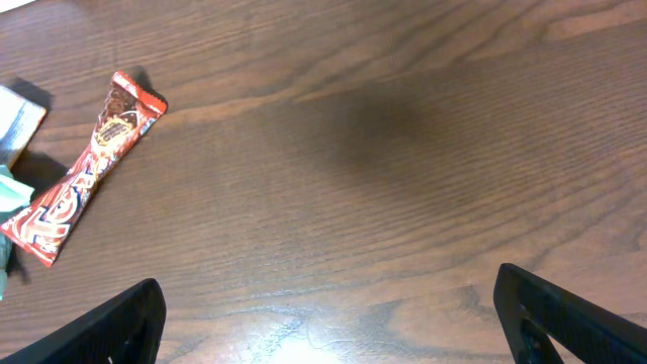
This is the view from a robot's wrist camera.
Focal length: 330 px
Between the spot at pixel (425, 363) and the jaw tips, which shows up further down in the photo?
The spot at pixel (425, 363)
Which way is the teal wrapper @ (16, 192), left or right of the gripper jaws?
Left
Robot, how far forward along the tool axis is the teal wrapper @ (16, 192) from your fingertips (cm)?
16.7 centimetres
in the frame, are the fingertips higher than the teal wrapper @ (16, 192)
No
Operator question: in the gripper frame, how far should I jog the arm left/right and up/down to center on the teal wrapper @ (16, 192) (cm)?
Left by 25.3 centimetres, down by 5.0 centimetres
